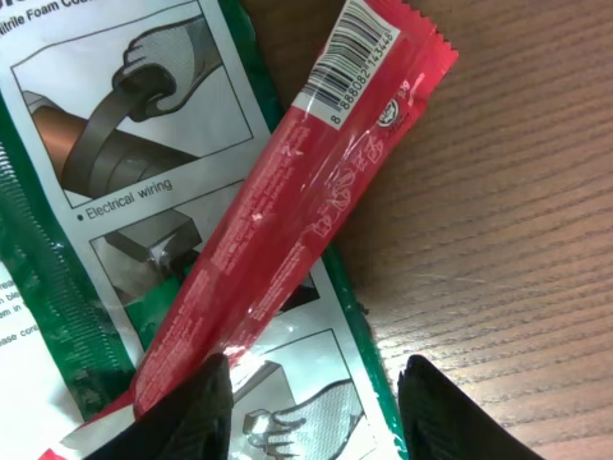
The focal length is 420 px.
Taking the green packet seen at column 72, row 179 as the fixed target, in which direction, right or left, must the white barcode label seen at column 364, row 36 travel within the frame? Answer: left
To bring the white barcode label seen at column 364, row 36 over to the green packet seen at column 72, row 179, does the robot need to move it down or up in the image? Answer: down
